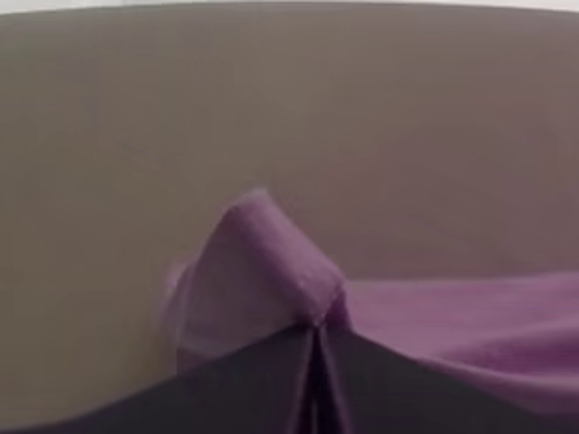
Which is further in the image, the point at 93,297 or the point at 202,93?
the point at 202,93

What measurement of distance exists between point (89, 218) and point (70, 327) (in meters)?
0.044

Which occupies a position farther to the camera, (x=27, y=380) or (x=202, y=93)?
(x=202, y=93)

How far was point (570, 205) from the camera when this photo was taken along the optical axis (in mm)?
241

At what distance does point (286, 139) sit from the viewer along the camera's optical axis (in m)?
0.256

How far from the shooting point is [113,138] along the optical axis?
255 mm

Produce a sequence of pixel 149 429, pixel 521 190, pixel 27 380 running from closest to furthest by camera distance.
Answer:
pixel 149 429, pixel 27 380, pixel 521 190

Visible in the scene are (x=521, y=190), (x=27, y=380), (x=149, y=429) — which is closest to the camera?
(x=149, y=429)

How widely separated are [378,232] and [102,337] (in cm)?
10.4

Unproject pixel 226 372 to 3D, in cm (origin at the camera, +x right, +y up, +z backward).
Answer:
(-0.8, -1.9, -7.9)

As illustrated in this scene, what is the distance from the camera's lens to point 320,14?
0.990 ft

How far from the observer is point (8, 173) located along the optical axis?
24.4 cm

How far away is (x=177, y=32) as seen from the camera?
293 mm

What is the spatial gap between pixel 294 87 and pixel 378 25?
0.197 ft

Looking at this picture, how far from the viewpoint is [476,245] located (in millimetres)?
230

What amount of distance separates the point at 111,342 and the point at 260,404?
152 millimetres

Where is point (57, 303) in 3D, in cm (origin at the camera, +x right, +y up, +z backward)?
(-8.1, -3.1, -21.4)

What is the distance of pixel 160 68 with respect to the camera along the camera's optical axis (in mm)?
278

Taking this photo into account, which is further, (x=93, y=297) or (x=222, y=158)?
(x=222, y=158)

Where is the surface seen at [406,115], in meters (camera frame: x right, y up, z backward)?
(0.049, 0.042, -0.265)

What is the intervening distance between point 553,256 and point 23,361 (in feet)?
0.630

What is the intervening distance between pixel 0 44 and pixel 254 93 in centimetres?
13.3

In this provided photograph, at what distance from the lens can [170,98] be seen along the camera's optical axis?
10.56 inches
